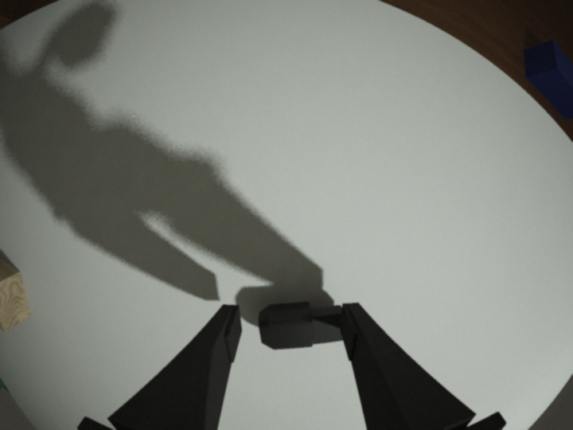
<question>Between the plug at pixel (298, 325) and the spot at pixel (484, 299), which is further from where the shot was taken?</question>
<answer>The spot at pixel (484, 299).</answer>
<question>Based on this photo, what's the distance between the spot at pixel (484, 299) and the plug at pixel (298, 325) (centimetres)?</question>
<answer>Approximately 14.5 cm.</answer>
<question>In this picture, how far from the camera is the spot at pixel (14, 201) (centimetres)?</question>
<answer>Approximately 11.6 cm.</answer>
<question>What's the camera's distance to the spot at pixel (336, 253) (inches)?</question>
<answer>Approximately 4.9 in.</answer>
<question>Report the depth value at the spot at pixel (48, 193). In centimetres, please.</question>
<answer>Approximately 11.6 cm.</answer>
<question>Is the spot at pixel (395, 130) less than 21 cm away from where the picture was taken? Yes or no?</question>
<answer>Yes.</answer>
